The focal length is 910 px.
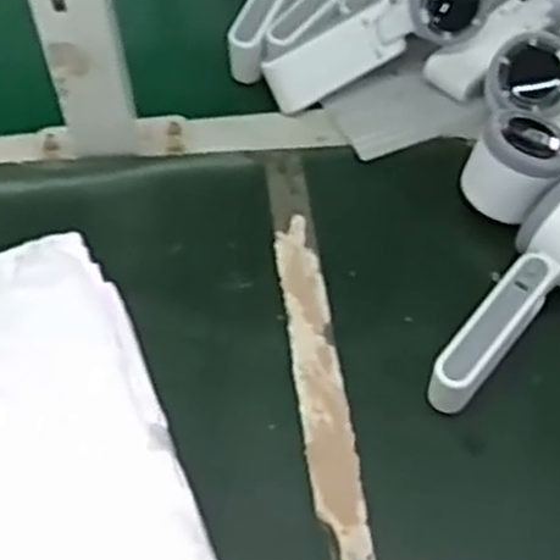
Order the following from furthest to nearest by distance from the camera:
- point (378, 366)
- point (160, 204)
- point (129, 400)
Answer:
point (160, 204), point (378, 366), point (129, 400)

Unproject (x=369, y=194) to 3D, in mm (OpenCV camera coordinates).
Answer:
(60, -57, 602)

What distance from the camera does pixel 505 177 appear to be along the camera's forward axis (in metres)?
0.563

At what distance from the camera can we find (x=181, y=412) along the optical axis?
0.528 meters

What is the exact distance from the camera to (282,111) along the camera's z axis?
643 mm

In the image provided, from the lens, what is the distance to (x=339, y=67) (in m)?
0.640

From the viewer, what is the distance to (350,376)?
53.5 cm

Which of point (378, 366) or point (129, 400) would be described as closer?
point (129, 400)

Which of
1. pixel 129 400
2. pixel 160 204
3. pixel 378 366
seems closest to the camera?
pixel 129 400

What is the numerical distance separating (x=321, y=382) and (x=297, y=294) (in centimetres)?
6.2

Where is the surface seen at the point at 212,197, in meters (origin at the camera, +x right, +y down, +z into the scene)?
(-0.043, -0.054, 0.603)

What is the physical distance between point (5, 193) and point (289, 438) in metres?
0.249

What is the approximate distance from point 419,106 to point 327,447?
269 millimetres

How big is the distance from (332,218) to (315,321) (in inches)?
3.12

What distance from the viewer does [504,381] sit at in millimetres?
525

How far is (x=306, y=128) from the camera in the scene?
2.071 feet

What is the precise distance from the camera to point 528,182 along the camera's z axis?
554mm

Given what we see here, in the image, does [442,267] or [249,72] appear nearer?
[442,267]

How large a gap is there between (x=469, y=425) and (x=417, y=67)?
283 mm

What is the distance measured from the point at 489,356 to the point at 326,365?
0.317 ft

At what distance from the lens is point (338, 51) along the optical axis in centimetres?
63.6

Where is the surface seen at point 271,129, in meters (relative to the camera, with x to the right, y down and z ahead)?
(-0.005, -0.104, 0.633)

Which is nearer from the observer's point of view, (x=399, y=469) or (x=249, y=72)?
(x=399, y=469)
